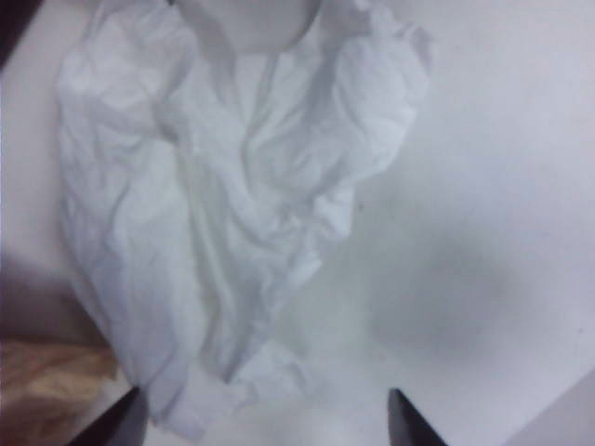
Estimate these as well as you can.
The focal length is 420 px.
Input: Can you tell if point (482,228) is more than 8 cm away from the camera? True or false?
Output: True
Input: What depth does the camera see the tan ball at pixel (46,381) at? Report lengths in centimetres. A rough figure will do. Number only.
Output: 12
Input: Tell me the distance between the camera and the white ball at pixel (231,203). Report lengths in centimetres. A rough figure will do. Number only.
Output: 11
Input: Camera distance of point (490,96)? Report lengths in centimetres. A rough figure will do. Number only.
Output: 10
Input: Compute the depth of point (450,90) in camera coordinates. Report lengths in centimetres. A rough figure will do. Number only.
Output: 10
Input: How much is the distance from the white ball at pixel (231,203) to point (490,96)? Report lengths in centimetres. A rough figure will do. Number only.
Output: 7
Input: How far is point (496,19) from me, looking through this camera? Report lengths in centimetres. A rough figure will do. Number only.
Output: 10
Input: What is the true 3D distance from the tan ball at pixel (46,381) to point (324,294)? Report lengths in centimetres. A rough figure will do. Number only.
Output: 8
